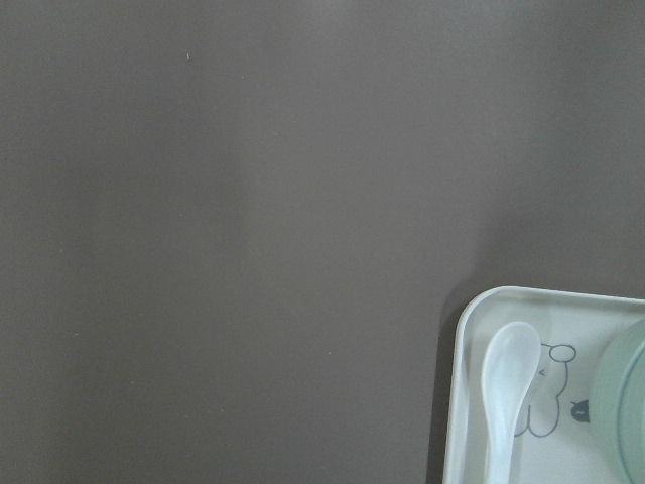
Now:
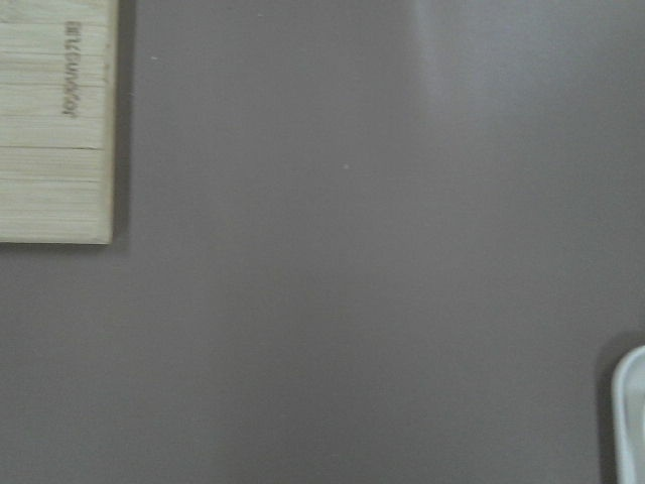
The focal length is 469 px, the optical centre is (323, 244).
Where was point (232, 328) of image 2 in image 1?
[28, 231]
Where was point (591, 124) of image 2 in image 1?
[474, 40]
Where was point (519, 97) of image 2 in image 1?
out of view
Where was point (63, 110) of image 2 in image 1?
out of view
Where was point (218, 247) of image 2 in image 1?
[19, 135]
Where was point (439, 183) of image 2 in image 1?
[294, 87]
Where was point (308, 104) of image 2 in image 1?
out of view
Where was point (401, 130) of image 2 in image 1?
[255, 21]
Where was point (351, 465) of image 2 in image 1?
[157, 397]
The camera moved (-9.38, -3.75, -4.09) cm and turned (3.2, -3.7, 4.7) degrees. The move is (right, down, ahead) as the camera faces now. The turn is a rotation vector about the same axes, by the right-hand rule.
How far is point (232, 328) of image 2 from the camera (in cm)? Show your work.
Match in image 1: (28, 231)
Lens distortion: small
Without the rotation = (28, 231) rotated by (-3.2, 3.7, -4.7) degrees = (69, 279)
Parallax in x = 69 - 232 = -163 px
Pixels from centre = 69 - 323 = -254 px
Depth = (focal length * move right - pixels from centre * move ahead) / parallax = (469 * (-9.38) - (-254) * (-4.09)) / (-163) = (-4399.22 - 1038.86) / (-163) = -5438.08 / (-163) = 33.4 cm
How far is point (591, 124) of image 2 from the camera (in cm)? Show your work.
Match in image 1: (474, 40)
Lens distortion: small
Without the rotation = (474, 40) rotated by (-3.2, 3.7, -4.7) degrees = (488, 54)
Parallax in x = 488 - 591 = -103 px
Pixels from centre = 488 - 323 = 165 px
Depth = (focal length * move right - pixels from centre * move ahead) / parallax = (469 * (-9.38) - 165 * (-4.09)) / (-103) = (-4399.22 - (-674.85)) / (-103) = -3724.37 / (-103) = 36.2 cm
